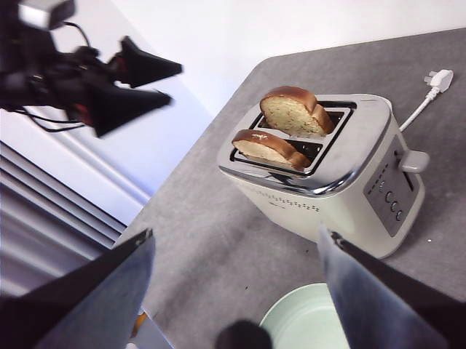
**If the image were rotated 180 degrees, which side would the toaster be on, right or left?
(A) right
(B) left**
B

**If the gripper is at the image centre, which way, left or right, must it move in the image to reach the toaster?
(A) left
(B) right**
B

